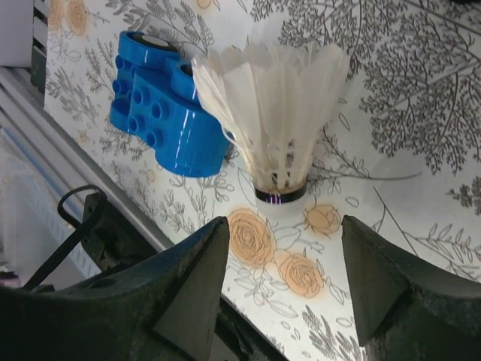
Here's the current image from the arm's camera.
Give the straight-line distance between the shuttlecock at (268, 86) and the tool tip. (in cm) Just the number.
6.2
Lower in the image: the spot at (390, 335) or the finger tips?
the spot at (390, 335)
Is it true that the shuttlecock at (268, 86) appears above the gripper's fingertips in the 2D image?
yes
